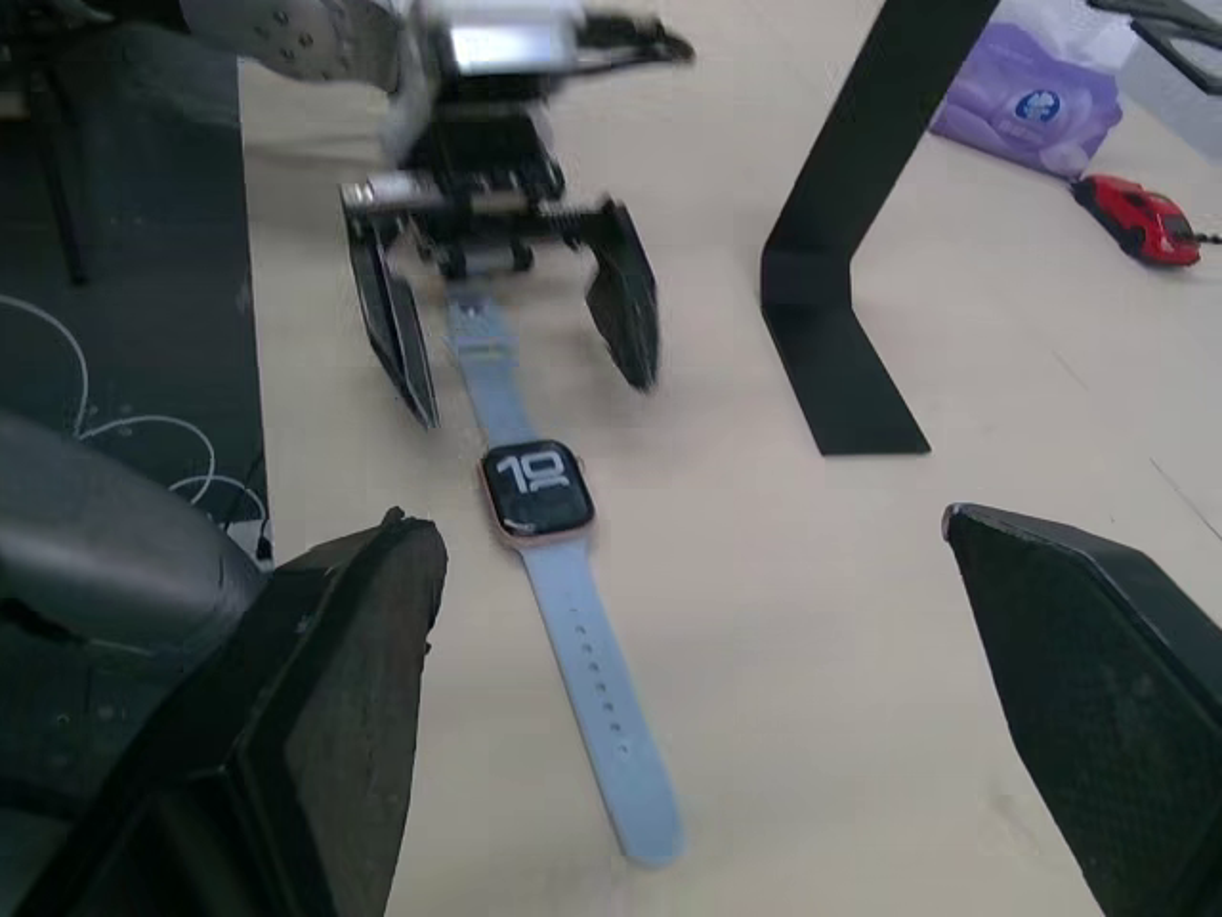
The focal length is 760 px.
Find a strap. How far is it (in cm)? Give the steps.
Position in the image: (638, 797)
Opposite edges: (553, 545), (661, 863)
Size in pixels = sqrt((661 - 553)**2 + (863 - 545)**2) = 336 px
True size ~ 9.9 cm
Depth = focal length * true size / size in pixels = 760 * 9.9 / 336 = 22.4 cm
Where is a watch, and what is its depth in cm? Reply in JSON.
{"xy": [541, 501], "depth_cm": 25.1}
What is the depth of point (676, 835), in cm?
20.3
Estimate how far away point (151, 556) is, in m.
0.376
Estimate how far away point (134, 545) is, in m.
0.369
